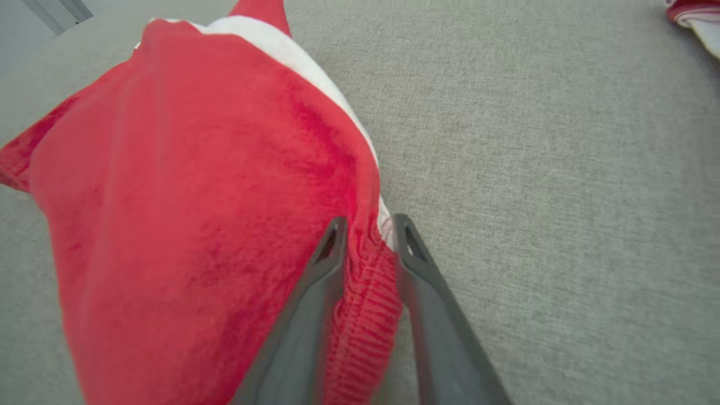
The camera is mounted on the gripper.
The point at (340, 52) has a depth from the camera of 19.4 cm.
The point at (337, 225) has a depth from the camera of 9.5 cm.
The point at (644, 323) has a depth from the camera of 8.9 cm.
